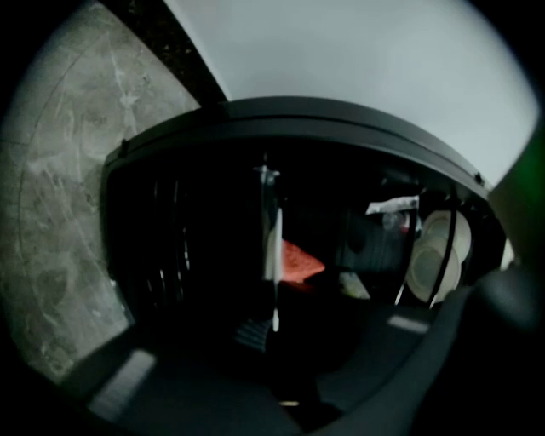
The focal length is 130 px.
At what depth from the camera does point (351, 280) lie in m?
0.320

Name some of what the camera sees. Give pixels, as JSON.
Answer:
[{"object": "slice", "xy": [298, 261]}, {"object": "plate", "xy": [275, 246]}]
